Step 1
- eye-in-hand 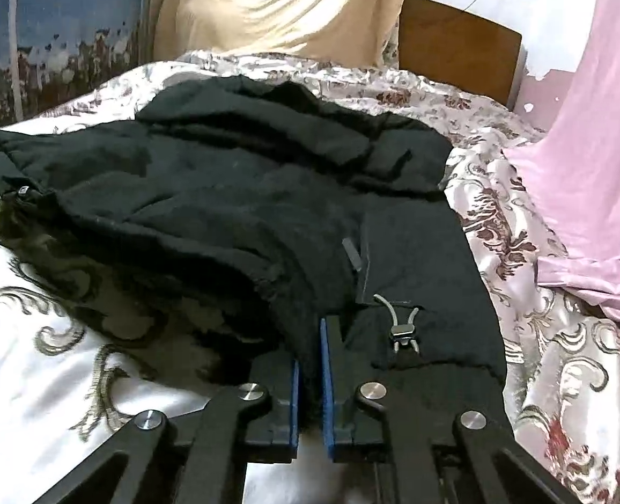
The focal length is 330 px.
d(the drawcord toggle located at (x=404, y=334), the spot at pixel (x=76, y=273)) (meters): 0.192
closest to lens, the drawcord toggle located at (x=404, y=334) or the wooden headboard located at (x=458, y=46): drawcord toggle
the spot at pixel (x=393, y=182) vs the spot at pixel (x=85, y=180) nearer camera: spot at pixel (x=85, y=180)
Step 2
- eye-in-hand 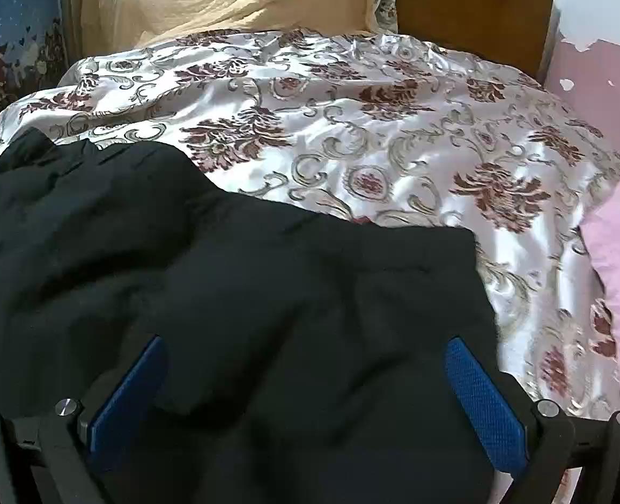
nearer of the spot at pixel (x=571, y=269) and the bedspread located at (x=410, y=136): spot at pixel (x=571, y=269)
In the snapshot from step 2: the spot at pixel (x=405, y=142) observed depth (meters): 0.459
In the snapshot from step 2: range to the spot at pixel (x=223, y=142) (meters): 0.402
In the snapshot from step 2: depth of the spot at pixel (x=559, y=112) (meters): 0.718
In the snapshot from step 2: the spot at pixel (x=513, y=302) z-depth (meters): 0.261
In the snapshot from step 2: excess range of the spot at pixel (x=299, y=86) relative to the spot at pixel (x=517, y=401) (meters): 0.457
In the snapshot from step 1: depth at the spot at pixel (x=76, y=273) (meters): 0.158
